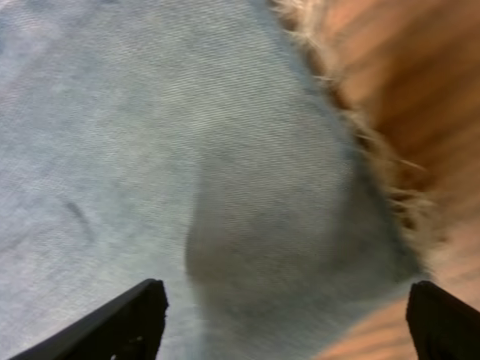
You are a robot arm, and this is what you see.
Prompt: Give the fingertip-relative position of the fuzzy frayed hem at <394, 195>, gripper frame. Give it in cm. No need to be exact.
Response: 3 right, then 2 up, then 2 forward

